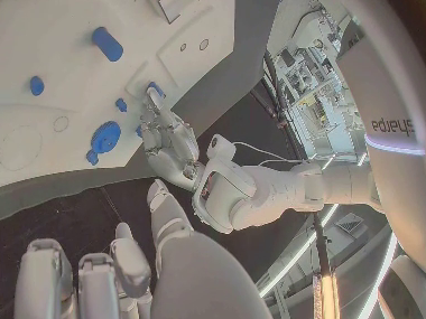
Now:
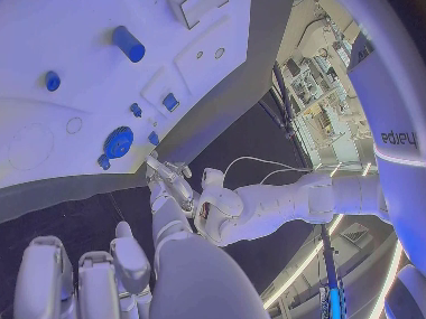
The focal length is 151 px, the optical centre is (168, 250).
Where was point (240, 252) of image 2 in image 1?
[234, 241]
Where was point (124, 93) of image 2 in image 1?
[108, 90]
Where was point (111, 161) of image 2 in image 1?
[99, 156]
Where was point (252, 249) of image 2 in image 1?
[246, 238]
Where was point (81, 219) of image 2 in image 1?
[74, 215]
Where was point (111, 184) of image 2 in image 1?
[101, 178]
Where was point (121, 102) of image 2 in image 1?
[106, 99]
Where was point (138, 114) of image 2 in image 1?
[123, 109]
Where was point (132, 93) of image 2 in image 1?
[116, 89]
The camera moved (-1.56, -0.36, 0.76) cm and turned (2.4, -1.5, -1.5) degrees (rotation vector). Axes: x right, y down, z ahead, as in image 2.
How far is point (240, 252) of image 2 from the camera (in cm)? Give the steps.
Same point in image 1: (234, 241)
Lens distortion: too large to triangulate
Estimated depth ≈ 111.6 cm
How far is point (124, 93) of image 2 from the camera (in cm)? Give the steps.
Same point in image 1: (108, 90)
Lens distortion: too large to triangulate
Estimated depth ≈ 16.9 cm
